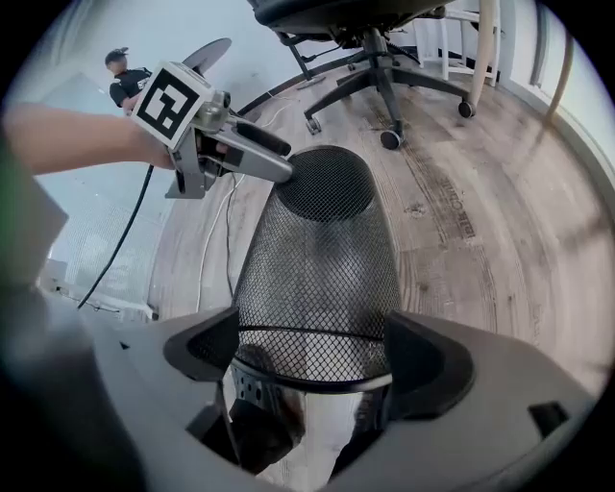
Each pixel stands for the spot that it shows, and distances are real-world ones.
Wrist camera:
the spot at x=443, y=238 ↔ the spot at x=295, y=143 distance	645 mm
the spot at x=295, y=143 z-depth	576 mm
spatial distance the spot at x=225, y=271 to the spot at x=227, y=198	382 mm
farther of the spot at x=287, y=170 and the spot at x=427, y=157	the spot at x=427, y=157
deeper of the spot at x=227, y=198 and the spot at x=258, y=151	the spot at x=227, y=198
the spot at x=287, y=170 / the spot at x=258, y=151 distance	38 mm
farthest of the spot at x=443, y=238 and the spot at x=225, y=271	the spot at x=225, y=271
